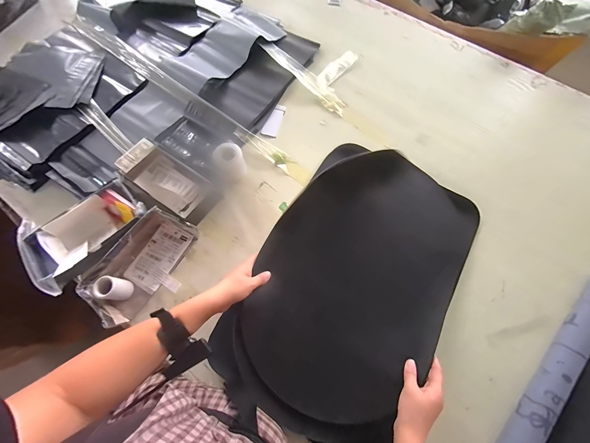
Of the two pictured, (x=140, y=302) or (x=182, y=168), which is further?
(x=182, y=168)

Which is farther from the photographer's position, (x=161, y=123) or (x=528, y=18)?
(x=528, y=18)

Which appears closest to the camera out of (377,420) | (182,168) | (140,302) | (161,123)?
(377,420)

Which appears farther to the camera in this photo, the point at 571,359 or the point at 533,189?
the point at 533,189

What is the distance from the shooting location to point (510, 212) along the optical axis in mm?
583

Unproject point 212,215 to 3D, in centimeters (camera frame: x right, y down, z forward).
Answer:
(-19.1, -1.4, 58.4)

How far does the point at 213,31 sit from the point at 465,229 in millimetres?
900

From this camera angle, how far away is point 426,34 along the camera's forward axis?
0.792 metres

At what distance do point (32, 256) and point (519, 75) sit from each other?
1.329 m

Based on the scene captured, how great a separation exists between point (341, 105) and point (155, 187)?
0.535m

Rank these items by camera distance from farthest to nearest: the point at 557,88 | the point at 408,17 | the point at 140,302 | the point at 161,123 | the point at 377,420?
the point at 408,17, the point at 557,88, the point at 161,123, the point at 140,302, the point at 377,420

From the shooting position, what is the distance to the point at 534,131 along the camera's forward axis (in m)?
0.694

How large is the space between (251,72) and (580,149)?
94.2cm

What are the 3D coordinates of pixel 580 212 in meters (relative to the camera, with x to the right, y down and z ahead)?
(0.653, -0.020, 0.573)

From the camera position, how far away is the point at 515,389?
1.529 feet

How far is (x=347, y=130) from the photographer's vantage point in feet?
2.212

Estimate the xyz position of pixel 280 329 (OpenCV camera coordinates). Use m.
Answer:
(-0.025, 0.187, 0.434)

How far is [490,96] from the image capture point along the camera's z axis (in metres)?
0.723

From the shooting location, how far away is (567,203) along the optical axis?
0.581m

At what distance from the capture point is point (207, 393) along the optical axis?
0.403 meters

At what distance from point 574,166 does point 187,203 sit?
0.983 metres

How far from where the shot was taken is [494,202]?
0.600m

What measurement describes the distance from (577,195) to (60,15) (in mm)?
1591
